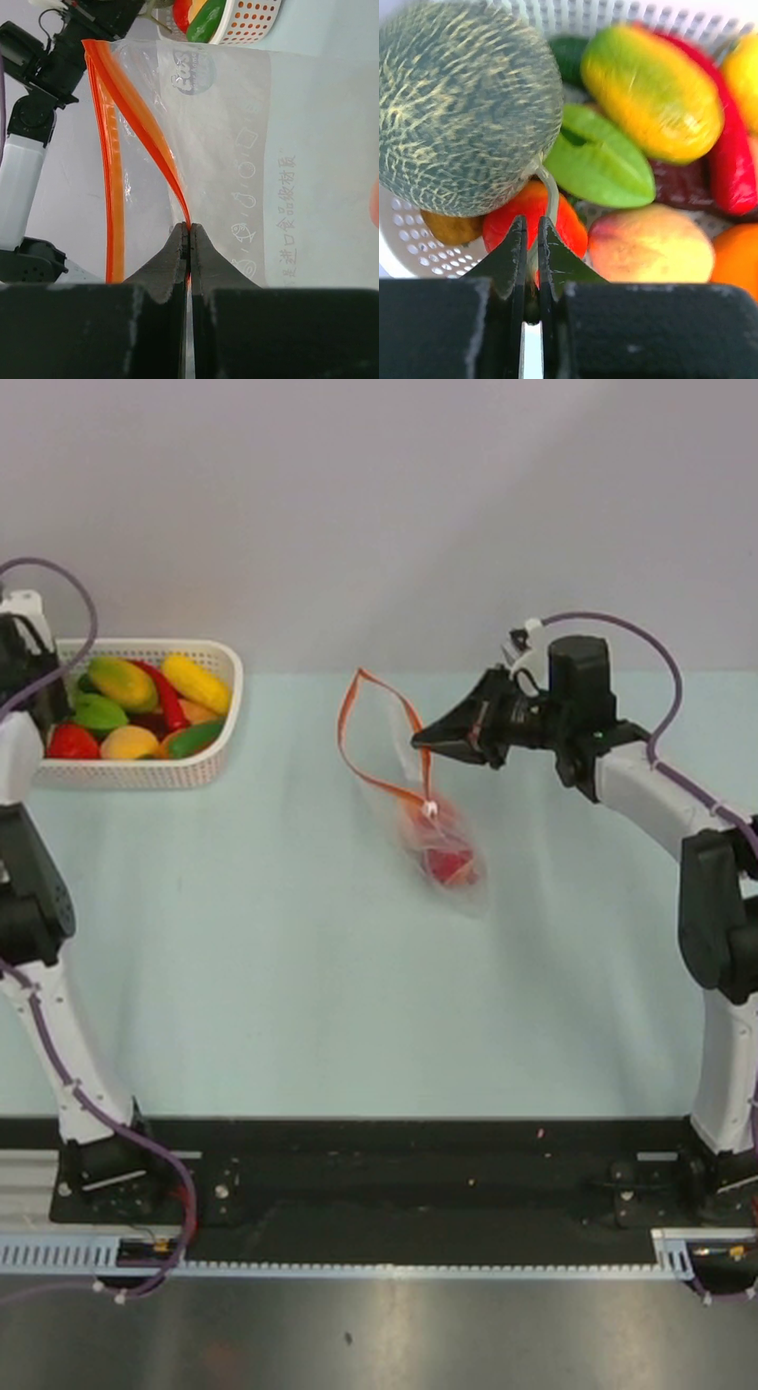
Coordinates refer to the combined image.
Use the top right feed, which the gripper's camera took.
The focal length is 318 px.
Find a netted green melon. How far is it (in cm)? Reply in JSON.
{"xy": [454, 103], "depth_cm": 13.2}
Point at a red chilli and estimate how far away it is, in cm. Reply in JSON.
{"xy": [731, 152], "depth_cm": 22.1}
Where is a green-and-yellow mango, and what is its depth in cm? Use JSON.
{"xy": [652, 91], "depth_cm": 19.2}
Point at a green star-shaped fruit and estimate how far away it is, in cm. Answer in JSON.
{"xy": [600, 164], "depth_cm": 20.7}
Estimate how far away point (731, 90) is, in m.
0.22
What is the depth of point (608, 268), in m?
0.21
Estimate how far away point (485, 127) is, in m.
0.14
